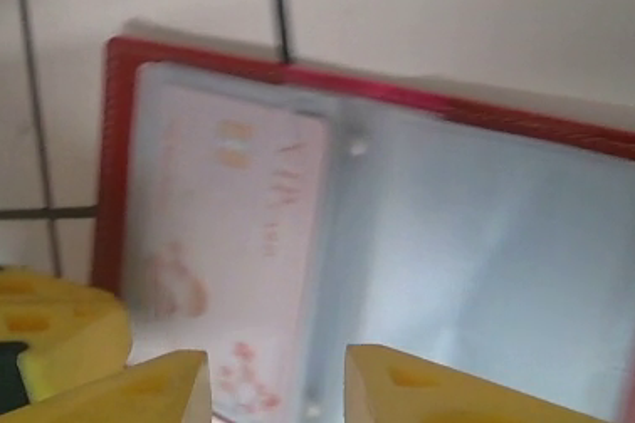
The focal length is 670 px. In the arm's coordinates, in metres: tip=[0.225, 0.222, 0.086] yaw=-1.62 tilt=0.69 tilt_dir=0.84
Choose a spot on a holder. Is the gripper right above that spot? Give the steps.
Holder: at (514, 249)
Where the gripper would land: (442, 270)
Error right in the image ~ 0.016 m
Error up in the image ~ 0.007 m
Image right, in the arm's axes = (cos(yaw), sin(yaw)) = (cos(-1.62), sin(-1.62)) = (-0.049, -0.999)
Image up, in the arm's axes = (-sin(yaw), cos(yaw)) = (0.999, -0.049)
Move = error right * image right + error up * image up = 0.016 * (-0.049, -0.999) + 0.007 * (0.999, -0.049) = (0.006, -0.016) m
New position = tip + move = (0.225, 0.222) + (0.006, -0.016) = (0.231, 0.206) m
Length of the move = sqrt(0.006**2 + (-0.016)**2) = 0.017 m
Lined up (within 0.02 m)? 0.017 < 0.02, so yes
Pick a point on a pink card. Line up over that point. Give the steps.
Pink card: at (229, 232)
Where the gripper would land: (442, 270)
Error right in the image ~ -0.056 m
Error up in the image ~ 0.005 m
Image right, in the arm's axes = (cos(yaw), sin(yaw)) = (cos(-1.62), sin(-1.62)) = (-0.049, -0.999)
Image up, in the arm's axes = (-sin(yaw), cos(yaw)) = (0.999, -0.049)
Move = error right * image right + error up * image up = -0.056 * (-0.049, -0.999) + 0.005 * (0.999, -0.049) = (0.008, 0.056) m
New position = tip + move = (0.225, 0.222) + (0.008, 0.056) = (0.233, 0.278) m
Length of the move = sqrt(0.008**2 + 0.056**2) = 0.057 m
Already lined up (within 0.02 m)? 0.057 >= 0.02, so no
